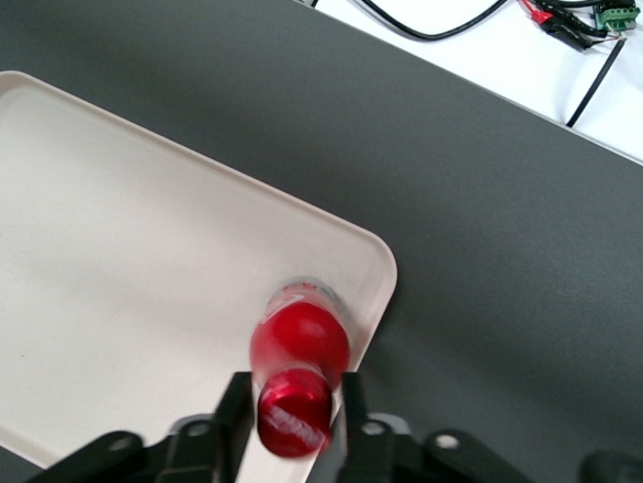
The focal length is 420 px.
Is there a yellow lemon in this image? No
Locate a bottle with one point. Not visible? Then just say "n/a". (294, 412)
